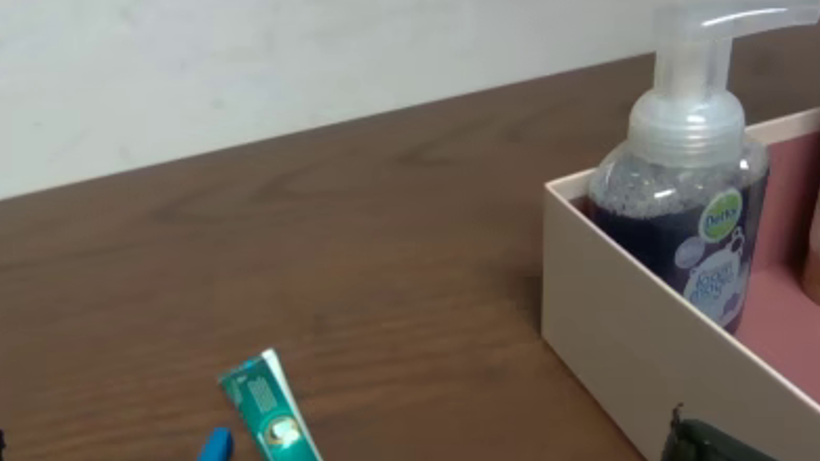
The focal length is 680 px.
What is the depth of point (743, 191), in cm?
27.4
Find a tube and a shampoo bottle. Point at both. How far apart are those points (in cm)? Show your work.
Tube: at (256, 386), depth ≈ 33.8 cm
Shampoo bottle: at (680, 179), depth ≈ 26.5 cm
Offset in the image plane ≈ 19.8 cm
Depth offset = 33.8 - 26.5 = 7.3 cm
Distance = √(offset in the image plane² + depth offset²) = √(19.8² + 7.3²) = 21.1 cm
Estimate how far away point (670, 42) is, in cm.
26.0
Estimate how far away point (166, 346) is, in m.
0.397
